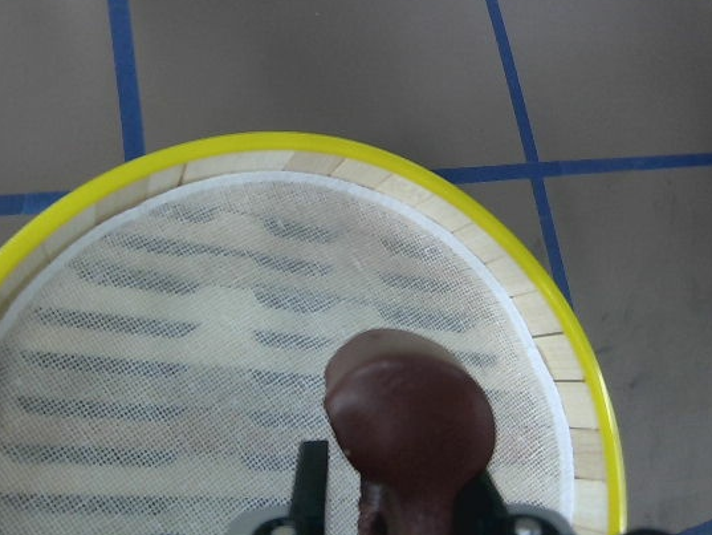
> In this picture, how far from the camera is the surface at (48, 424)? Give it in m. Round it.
About 0.19 metres
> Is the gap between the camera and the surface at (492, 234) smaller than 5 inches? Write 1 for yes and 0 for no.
0
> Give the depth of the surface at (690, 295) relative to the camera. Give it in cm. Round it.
About 42 centimetres
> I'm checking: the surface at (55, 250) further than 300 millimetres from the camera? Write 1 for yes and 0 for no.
0
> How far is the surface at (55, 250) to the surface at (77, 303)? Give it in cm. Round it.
About 2 centimetres
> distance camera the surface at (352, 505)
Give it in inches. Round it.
About 9 inches
